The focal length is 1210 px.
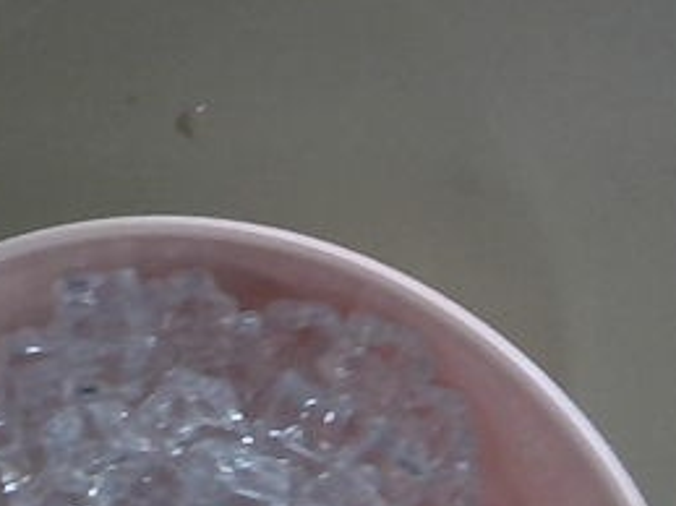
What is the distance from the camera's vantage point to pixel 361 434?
294mm

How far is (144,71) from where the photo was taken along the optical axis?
32.8cm

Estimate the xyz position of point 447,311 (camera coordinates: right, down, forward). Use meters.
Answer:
(0.023, 0.012, 0.261)

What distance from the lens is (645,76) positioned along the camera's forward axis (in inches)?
12.88

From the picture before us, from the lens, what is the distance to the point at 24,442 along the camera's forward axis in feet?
0.973

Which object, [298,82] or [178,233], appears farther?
[298,82]

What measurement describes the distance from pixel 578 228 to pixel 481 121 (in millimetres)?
38

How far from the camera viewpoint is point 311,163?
33.0cm

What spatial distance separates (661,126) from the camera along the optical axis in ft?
1.078

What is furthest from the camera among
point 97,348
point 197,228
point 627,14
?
point 627,14

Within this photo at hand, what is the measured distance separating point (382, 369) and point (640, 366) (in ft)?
0.272

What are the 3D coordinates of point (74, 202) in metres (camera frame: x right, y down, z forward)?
(-0.074, -0.014, 0.332)

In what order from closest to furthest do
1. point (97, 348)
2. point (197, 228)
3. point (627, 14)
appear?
point (197, 228) < point (97, 348) < point (627, 14)

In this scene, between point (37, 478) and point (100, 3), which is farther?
point (100, 3)

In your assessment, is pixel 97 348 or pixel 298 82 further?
pixel 298 82

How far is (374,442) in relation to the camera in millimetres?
294

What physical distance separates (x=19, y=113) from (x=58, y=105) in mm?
11

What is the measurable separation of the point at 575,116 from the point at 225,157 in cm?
9.5

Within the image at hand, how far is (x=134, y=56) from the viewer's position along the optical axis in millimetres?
328

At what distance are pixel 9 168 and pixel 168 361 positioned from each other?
0.264 ft

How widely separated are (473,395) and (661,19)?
0.379 feet

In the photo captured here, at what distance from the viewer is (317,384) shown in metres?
0.294

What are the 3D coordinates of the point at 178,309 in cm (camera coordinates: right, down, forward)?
(-3.9, 1.4, 29.3)
